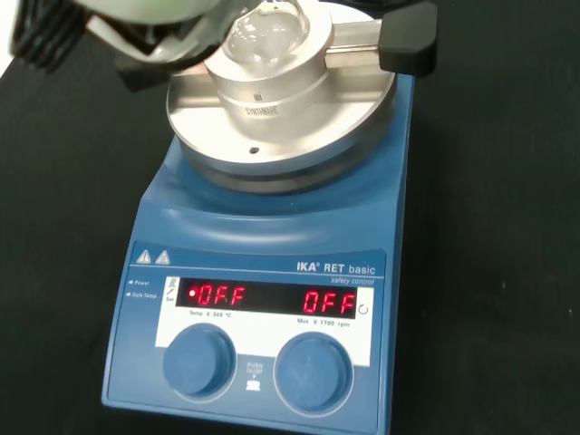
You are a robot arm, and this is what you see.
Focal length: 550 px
Question: Estimate the camera's range to the heater near x=273, y=263. Measure in millimeters. Answer in a sentence.
Answer: The depth of the heater near x=273, y=263 is 307mm.

Question: What distance separates the spot at pixel x=82, y=151 from the camera, in millimeters? Answer in a sentence.
Answer: The spot at pixel x=82, y=151 has a depth from the camera of 476mm.

Question: Not the pixel distance, the real one: how far is the heater near x=273, y=263 from the spot at pixel x=86, y=390, in millimeters? Answer in a sentence.
Answer: Going straight from the heater near x=273, y=263 to the spot at pixel x=86, y=390 covers 149mm.

Question: is the spot at pixel x=529, y=345 nearer to camera compared to the spot at pixel x=481, y=23
(yes/no)
Answer: Yes

